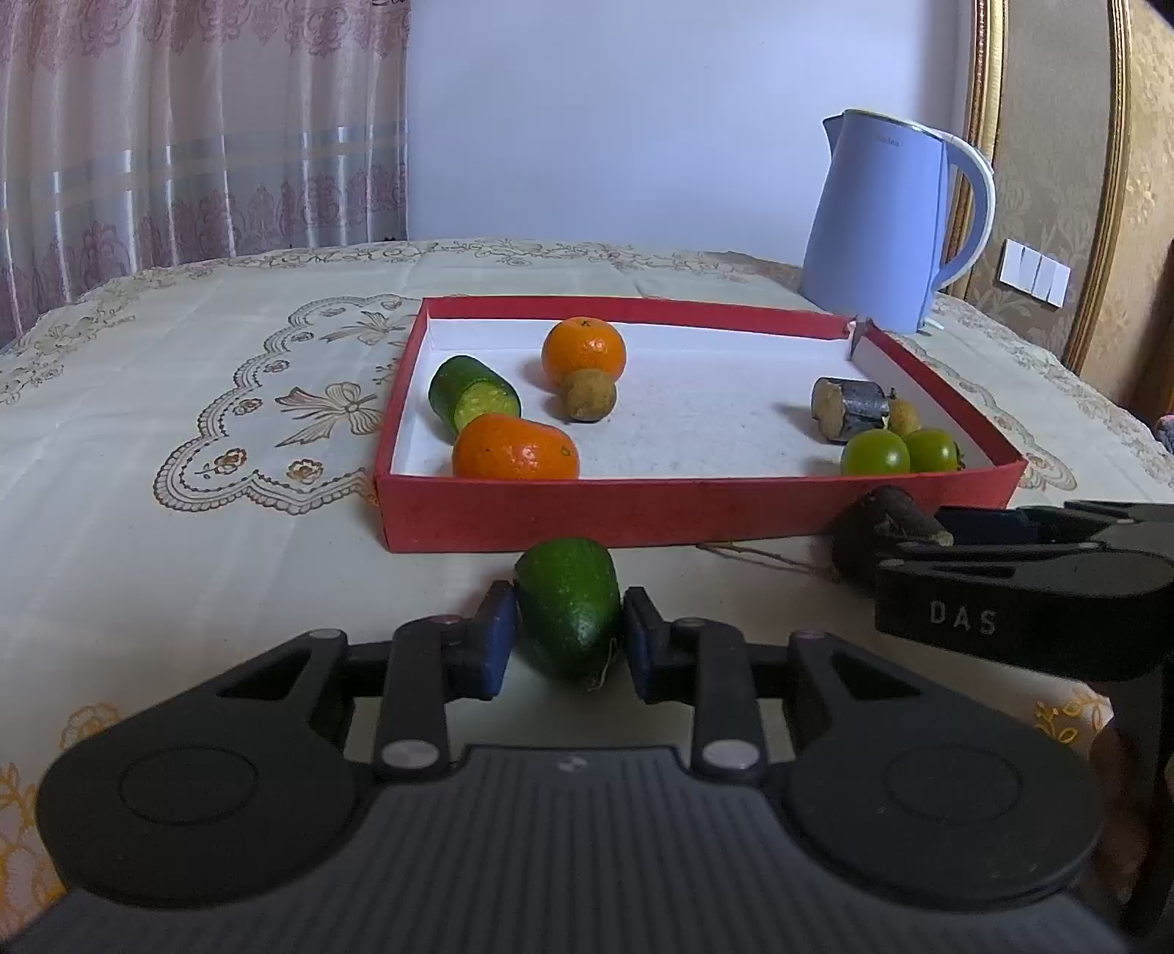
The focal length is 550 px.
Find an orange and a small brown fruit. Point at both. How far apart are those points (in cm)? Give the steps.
Orange: at (495, 445), depth ≈ 18.0 cm
Small brown fruit: at (588, 392), depth ≈ 25.4 cm
Difference across the image ≈ 4.3 cm
Depth difference = 25.4 - 18.0 = 7.4 cm
Total distance = √(difference across the image² + depth difference²) = √(4.3² + 7.4²) = 8.6 cm
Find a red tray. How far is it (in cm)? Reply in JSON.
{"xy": [748, 498], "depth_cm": 18.9}
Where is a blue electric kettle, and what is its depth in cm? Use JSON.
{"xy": [878, 233], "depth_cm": 45.5}
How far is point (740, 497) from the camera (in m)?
0.188
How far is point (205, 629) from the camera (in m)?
0.144
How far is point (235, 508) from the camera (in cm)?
19.5
